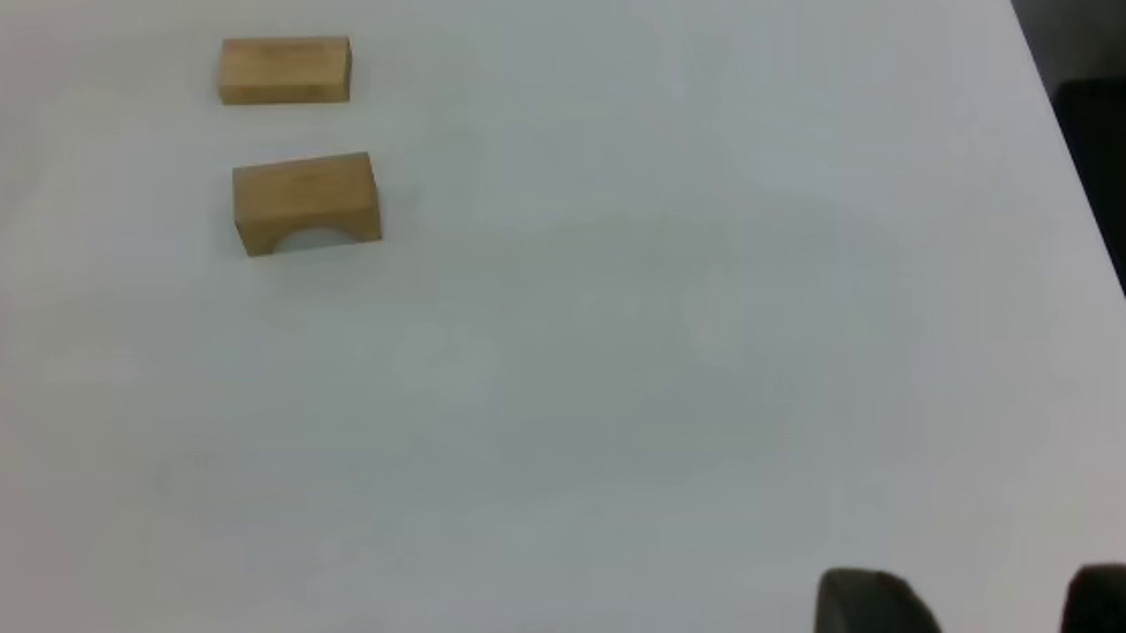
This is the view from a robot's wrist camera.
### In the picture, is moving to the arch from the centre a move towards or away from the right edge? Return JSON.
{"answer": "away from"}

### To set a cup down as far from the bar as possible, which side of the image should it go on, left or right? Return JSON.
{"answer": "right"}

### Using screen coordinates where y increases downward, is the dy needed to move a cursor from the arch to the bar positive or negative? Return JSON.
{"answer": "negative"}

